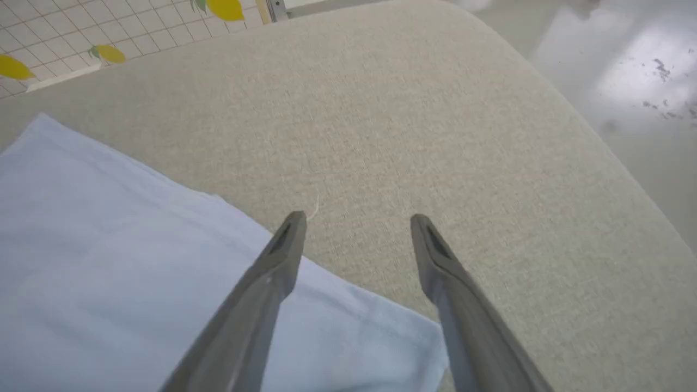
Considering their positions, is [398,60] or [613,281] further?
[398,60]

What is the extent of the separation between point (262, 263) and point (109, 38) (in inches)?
36.85

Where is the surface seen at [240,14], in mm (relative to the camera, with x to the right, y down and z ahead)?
(-291, -482, 705)

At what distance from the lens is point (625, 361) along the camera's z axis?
0.132 metres

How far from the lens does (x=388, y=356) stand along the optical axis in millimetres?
139

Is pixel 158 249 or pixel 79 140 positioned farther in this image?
pixel 79 140

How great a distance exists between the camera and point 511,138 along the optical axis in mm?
207

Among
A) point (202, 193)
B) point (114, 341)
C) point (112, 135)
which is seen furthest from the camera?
point (112, 135)

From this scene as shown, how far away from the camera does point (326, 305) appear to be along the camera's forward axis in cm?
14.9

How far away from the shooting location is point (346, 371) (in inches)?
5.38

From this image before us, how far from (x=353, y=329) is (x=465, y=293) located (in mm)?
92

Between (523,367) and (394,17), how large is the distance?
1.174 ft

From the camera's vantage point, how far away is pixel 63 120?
0.801ft

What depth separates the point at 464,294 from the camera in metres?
0.070

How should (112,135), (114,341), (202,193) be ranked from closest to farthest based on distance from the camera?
(114,341)
(202,193)
(112,135)

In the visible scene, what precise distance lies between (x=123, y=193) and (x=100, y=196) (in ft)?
0.059

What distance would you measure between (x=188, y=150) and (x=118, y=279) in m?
0.100

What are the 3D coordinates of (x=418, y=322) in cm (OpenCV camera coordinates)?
(3.7, 6.9, 14.4)

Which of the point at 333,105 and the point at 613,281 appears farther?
the point at 333,105

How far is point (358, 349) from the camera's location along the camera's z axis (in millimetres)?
141

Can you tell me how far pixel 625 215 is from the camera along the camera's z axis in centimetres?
17.0

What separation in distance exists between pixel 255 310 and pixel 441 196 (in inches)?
5.70

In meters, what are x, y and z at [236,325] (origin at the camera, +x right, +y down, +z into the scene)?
(-0.026, 0.030, 0.061)
